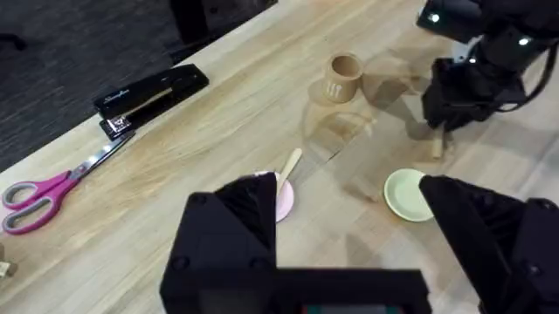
Query: How far is the black stapler near 154,98 from me, looking through this camera?
(a) 847 millimeters (b) 1433 millimeters (c) 500 millimeters
Result: (c) 500 millimeters
Query: How far is the surface at 363,120 from me, looking through this camera?
(a) 522 millimeters (b) 356 millimeters
Result: (a) 522 millimeters
Query: How far is the surface at 75,202 from me, looking through this camera?
(a) 249 millimeters (b) 452 millimeters
Result: (b) 452 millimeters
